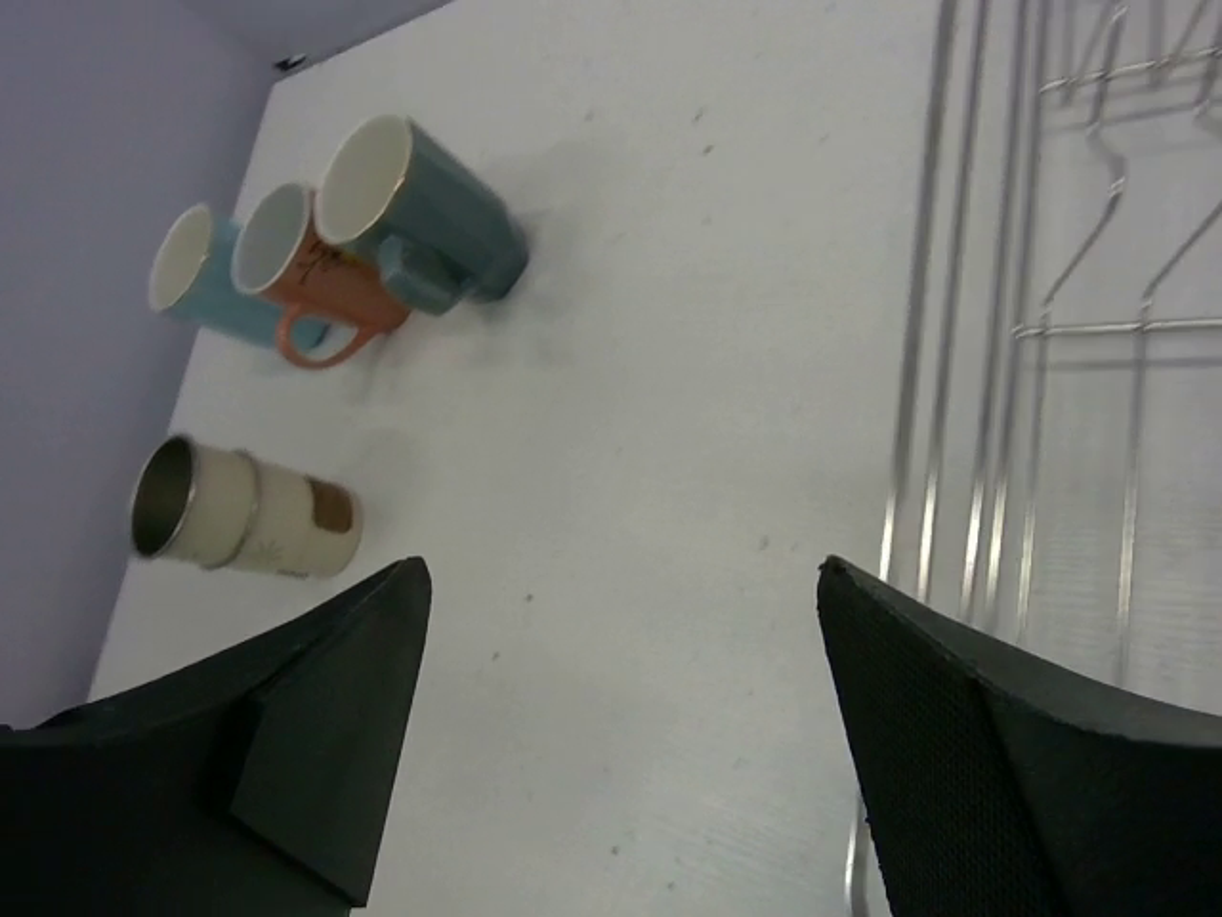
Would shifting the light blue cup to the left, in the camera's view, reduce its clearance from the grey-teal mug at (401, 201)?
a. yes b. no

b

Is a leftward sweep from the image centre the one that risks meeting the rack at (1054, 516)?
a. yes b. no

b

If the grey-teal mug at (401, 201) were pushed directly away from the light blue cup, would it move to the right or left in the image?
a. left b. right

b

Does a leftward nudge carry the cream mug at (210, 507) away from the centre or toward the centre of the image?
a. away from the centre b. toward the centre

a

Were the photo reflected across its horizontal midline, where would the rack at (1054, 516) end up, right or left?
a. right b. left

a

